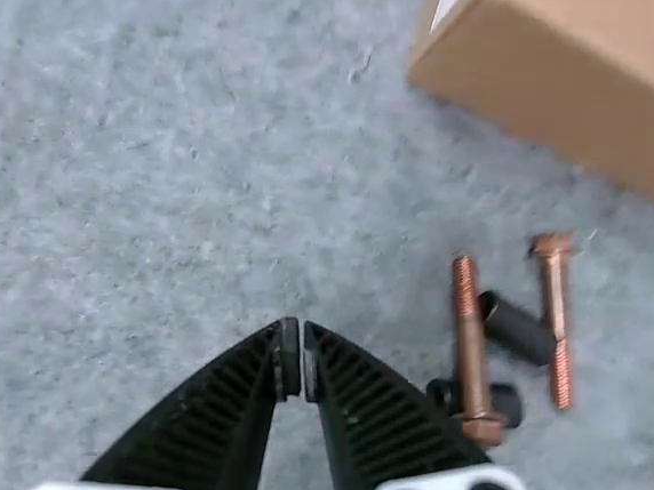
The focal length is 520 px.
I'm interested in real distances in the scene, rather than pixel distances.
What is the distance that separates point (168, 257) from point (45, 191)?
0.05 meters

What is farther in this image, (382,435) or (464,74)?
(464,74)

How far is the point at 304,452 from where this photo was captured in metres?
0.18

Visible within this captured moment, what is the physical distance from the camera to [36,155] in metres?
0.18

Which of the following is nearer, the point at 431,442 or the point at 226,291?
the point at 431,442

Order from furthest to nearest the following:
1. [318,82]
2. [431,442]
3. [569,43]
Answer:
[318,82] > [569,43] > [431,442]

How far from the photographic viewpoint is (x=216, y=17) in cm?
20.5

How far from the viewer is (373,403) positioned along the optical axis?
0.10m

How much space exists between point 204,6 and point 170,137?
0.06 metres

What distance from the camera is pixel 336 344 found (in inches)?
4.85

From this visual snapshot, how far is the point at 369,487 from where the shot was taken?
0.08 m

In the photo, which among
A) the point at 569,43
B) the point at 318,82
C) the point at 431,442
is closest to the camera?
the point at 431,442

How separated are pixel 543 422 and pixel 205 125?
0.576 feet

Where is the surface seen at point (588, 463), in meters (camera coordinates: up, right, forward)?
(-0.087, 0.104, 0.208)

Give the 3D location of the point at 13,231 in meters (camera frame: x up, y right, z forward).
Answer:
(0.005, -0.105, 0.174)

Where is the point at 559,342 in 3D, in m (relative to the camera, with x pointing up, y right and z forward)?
(-0.039, 0.093, 0.210)

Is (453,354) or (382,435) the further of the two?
(453,354)

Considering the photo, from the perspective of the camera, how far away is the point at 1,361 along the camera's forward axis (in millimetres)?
166

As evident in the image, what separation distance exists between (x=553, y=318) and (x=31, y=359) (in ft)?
0.63

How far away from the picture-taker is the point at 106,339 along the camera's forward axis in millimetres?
175

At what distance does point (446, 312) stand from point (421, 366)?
0.077 ft

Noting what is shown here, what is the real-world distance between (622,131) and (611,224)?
4.2 cm

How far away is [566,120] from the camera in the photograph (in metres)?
0.21
